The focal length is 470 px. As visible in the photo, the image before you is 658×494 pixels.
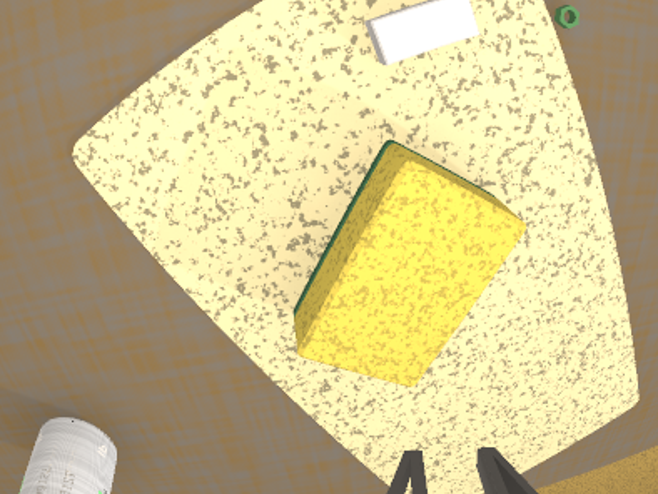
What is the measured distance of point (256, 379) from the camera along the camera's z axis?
0.24m

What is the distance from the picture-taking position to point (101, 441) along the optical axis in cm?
23.8

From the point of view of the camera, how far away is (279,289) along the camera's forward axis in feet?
0.72

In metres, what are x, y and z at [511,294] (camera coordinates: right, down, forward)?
(0.098, 0.024, 0.237)

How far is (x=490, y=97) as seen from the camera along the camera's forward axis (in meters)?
0.19

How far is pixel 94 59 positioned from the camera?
0.537 ft

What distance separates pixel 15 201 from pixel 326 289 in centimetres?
14.8

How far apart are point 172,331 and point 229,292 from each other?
0.04m

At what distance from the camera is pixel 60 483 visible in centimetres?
19.8

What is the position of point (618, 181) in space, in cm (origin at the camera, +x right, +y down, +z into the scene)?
(15.1, -3.9, 21.4)

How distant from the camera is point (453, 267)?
18.4 centimetres

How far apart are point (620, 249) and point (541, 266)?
0.06 meters

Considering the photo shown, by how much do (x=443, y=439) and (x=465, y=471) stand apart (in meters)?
0.05

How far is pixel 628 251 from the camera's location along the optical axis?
0.24 meters
